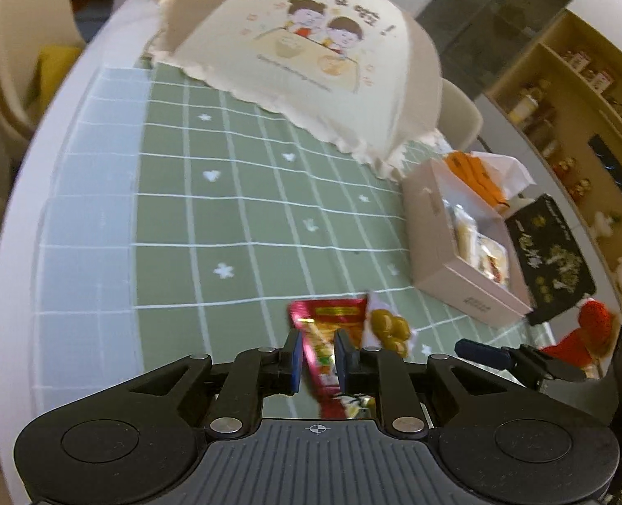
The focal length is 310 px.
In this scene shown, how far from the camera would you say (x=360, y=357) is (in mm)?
112

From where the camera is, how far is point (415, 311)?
12.76 inches

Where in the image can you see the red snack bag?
(330, 333)

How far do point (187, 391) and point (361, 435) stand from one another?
46 millimetres

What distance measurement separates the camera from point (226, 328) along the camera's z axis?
210 mm

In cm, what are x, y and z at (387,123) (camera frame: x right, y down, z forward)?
(11.6, -19.9, 43.5)

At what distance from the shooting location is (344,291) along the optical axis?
286 mm

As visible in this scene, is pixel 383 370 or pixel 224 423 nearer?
pixel 224 423

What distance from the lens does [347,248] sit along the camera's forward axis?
0.322 m

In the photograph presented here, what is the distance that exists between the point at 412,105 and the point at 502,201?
31.6cm

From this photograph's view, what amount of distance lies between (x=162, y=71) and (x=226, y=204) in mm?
249

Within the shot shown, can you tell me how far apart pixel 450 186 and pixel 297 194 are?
10.74 inches

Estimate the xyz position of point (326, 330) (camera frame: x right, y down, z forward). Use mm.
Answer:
(12, 63, 244)

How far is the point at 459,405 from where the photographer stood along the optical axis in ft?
0.203

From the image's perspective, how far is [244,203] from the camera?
0.280m

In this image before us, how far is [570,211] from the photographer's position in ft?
3.194

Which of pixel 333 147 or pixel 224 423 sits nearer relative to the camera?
pixel 224 423

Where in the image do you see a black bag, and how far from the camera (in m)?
(551, 260), 0.475 m

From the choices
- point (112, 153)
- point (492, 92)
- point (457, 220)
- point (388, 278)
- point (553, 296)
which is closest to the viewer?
point (112, 153)

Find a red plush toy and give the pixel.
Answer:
(592, 323)
